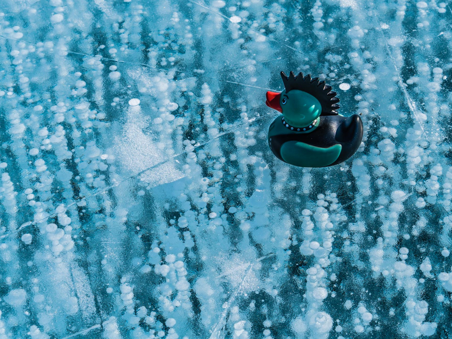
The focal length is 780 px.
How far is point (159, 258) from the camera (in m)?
0.726
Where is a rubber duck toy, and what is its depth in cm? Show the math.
Position in the image: (310, 124)
Opposite edges: (281, 73), (342, 161)
Size in pixels = √((342 - 281)² + (161 - 73)²) = 107 px
Actual size ≈ 10.0 cm
Distance = focal length · actual size / size in pixels = 780 · 10.0 / 107 = 72.9 cm
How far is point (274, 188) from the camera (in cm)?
76.7
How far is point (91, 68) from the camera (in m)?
0.877
